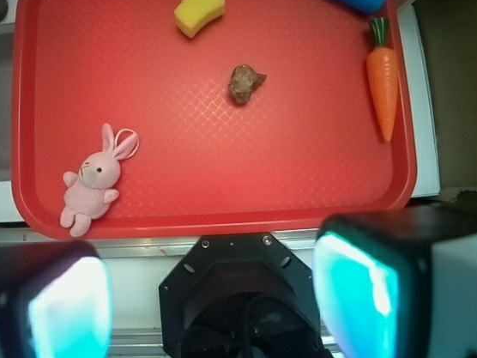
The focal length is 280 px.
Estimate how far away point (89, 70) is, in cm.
31.6
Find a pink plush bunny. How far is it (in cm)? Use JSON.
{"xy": [95, 178], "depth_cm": 27.9}
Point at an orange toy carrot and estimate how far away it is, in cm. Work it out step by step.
Pixel: (382, 88)
Opposite edges: (377, 18), (389, 140)
Apparent size = sqrt((389 - 377)^2 + (140 - 18)^2) = 123 px
True size ≈ 13.6 cm
Depth = focal length * true size / apparent size = 280 * 13.6 / 123 = 31.0 cm
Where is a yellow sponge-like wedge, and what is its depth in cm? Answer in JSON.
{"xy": [199, 3], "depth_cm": 30.0}
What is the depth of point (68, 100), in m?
0.31
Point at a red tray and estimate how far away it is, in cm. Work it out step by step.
Pixel: (211, 178)
Opposite edges: (12, 100), (406, 80)
Apparent size = sqrt((406 - 12)^2 + (100 - 80)^2) = 395 px
True size ≈ 43.2 cm
Depth = focal length * true size / apparent size = 280 * 43.2 / 395 = 30.6 cm
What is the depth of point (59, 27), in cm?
31.9
